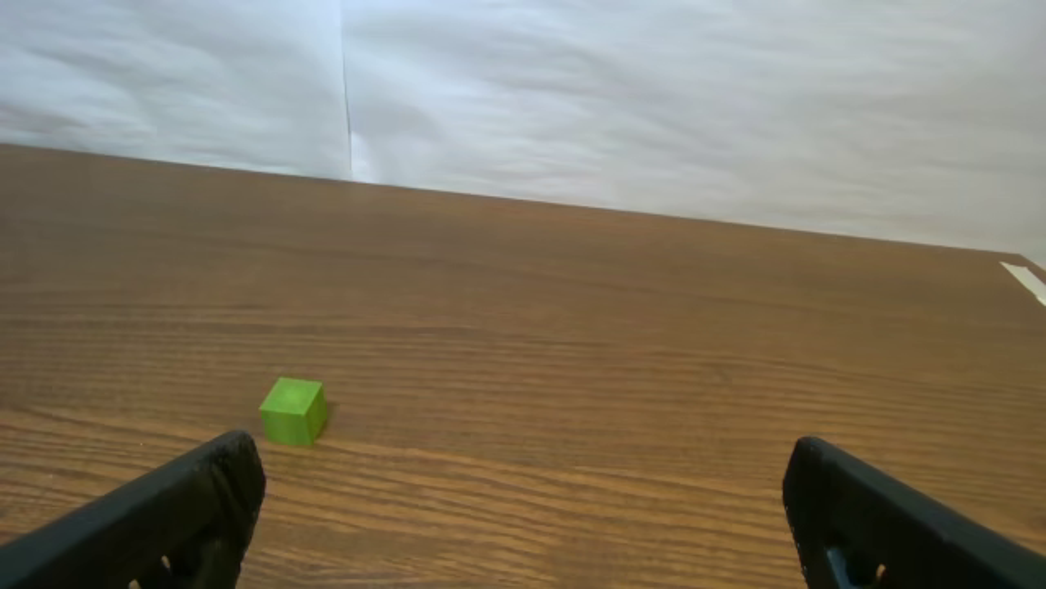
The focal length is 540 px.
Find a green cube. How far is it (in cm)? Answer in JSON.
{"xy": [293, 411], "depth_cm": 29.2}
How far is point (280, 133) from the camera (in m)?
0.606
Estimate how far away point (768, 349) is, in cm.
42.3
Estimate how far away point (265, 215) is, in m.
0.538
